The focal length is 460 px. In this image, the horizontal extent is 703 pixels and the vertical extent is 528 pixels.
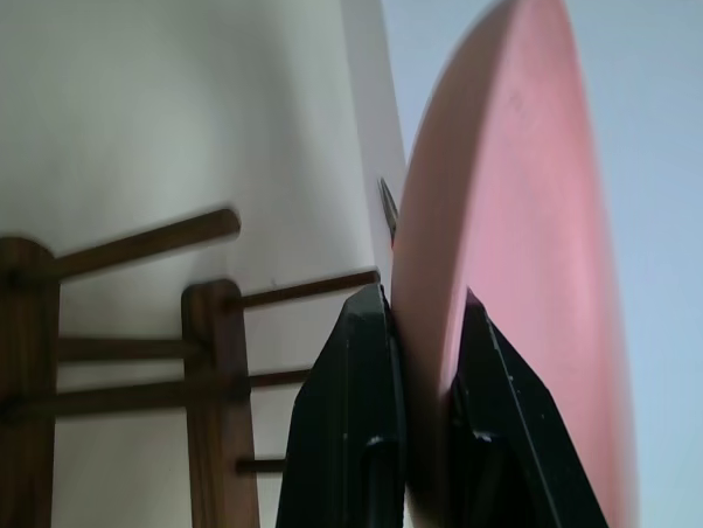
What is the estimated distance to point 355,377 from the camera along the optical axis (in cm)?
6.4

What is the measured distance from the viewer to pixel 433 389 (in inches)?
2.49

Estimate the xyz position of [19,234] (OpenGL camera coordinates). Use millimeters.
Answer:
(-95, 9, -130)

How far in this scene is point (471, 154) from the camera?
66 millimetres

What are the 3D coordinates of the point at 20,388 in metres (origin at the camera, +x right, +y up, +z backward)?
(-0.086, -0.032, -0.118)

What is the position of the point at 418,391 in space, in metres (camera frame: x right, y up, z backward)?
(0.010, -0.018, -0.066)

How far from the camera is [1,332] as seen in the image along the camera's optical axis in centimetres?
11.6

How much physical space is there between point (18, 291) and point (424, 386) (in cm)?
11.3

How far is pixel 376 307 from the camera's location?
3.03 inches

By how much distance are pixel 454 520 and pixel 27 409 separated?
113mm

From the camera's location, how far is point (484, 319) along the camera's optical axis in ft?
0.24

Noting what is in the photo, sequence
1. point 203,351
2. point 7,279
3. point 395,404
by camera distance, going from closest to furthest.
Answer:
1. point 395,404
2. point 7,279
3. point 203,351

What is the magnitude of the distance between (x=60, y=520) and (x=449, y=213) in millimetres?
141

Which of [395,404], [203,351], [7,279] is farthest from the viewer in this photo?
[203,351]

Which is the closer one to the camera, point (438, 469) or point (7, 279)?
point (438, 469)

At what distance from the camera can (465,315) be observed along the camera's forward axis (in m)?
0.07

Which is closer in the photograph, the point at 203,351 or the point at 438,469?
the point at 438,469

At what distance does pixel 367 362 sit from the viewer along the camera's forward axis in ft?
0.21

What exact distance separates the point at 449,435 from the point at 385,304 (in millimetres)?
25

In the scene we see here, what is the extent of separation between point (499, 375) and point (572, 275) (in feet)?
0.54

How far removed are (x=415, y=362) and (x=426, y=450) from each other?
0.48 inches

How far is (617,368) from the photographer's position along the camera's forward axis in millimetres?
229

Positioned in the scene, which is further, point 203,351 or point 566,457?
point 203,351
